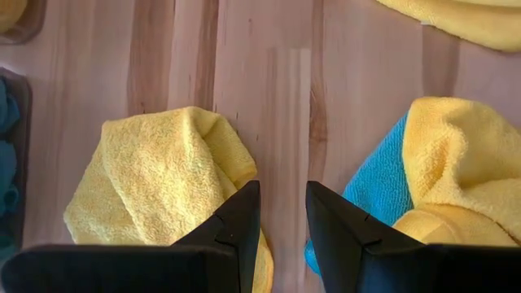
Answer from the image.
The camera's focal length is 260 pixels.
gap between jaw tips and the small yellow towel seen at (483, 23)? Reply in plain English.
Straight-line range from the fingertips to the small yellow towel seen at (483, 23): 22.7 centimetres.
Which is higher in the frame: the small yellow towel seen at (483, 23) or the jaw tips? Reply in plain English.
In the frame, the small yellow towel seen at (483, 23) appears higher than the jaw tips.
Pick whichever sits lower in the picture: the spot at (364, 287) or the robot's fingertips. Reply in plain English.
In the picture, the spot at (364, 287) appears lower than the robot's fingertips.
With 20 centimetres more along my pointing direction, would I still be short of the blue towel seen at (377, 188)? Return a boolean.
false
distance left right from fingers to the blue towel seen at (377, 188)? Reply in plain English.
Lining my fingers up with the blue towel seen at (377, 188) takes a sideways move of 7.4 centimetres to the right.
